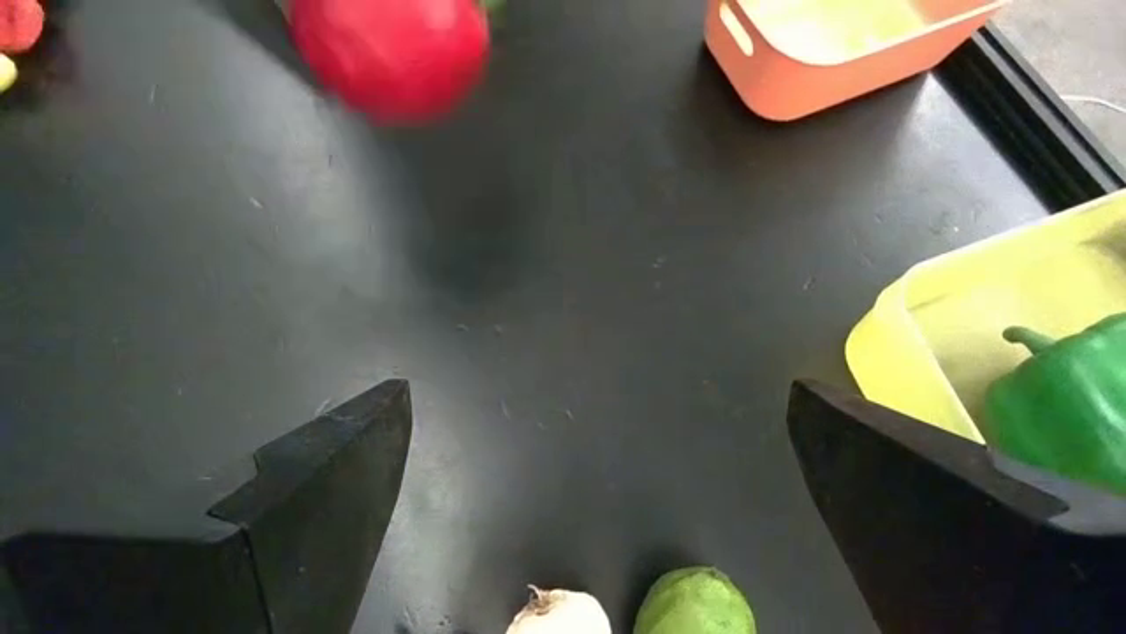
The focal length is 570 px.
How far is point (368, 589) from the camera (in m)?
0.246
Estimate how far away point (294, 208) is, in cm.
30.9
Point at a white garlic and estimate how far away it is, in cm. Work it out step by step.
Location: (560, 610)
Edge pixels: (521, 610), (602, 610)
Span in pixels = 602 - 521 = 81 px
Actual span ≈ 3.1 cm
Distance from the camera = focal length * actual span / span in pixels = 570 * 3.1 / 81 = 21.8 cm
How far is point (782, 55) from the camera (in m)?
0.277
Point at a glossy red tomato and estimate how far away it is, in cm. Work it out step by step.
Location: (396, 51)
Edge pixels: (307, 61), (486, 61)
Span in pixels = 486 - 307 = 179 px
Actual span ≈ 5.9 cm
Distance from the camera = focal length * actual span / span in pixels = 570 * 5.9 / 179 = 18.8 cm
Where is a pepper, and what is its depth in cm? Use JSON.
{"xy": [1052, 428], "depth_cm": 22.7}
